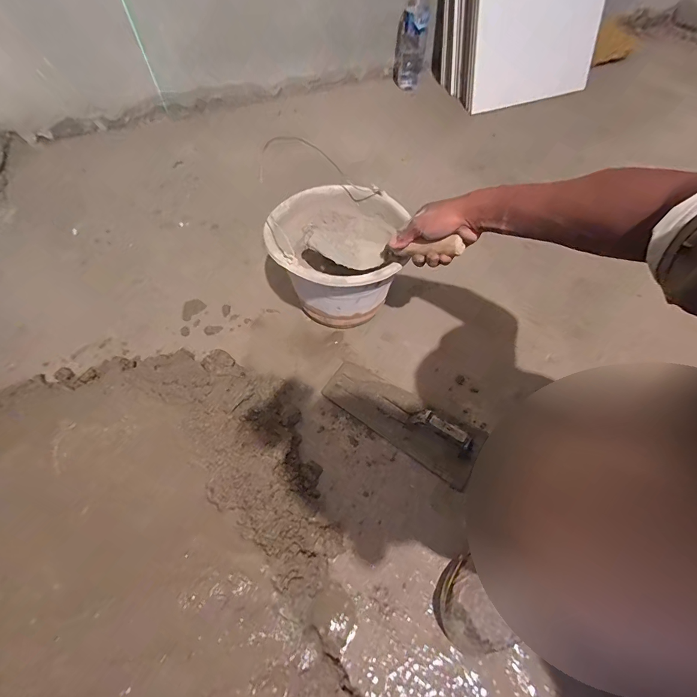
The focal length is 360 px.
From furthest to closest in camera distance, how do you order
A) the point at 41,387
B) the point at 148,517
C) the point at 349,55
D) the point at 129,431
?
the point at 349,55
the point at 41,387
the point at 129,431
the point at 148,517

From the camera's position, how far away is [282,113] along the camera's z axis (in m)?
1.335

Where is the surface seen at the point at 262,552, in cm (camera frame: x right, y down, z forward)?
(-12.3, 29.3, 52.1)

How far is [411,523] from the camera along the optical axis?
57.8 cm

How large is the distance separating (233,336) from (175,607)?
47.6cm

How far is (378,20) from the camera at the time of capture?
123.5cm

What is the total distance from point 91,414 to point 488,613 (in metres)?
0.694

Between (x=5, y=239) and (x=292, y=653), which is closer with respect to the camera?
(x=292, y=653)

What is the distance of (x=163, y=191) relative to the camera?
41.21 inches

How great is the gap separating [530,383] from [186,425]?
645mm

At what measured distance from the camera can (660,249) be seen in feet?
0.880

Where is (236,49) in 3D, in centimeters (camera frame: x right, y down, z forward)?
(-37.4, -100.5, 120.7)

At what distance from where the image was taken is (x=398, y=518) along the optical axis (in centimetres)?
58.3

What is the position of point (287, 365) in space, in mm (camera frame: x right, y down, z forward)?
(-127, 35, 754)

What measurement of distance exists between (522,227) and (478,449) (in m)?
0.360

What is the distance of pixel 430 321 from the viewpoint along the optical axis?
30.82 inches

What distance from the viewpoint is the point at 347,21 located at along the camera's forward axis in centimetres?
125.0

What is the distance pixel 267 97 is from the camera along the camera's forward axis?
132.2cm

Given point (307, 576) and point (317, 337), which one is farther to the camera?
point (317, 337)

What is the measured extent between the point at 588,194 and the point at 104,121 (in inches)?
58.82

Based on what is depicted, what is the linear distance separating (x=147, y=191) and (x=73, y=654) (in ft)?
3.453

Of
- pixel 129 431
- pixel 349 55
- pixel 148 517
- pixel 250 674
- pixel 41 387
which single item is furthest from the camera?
pixel 349 55
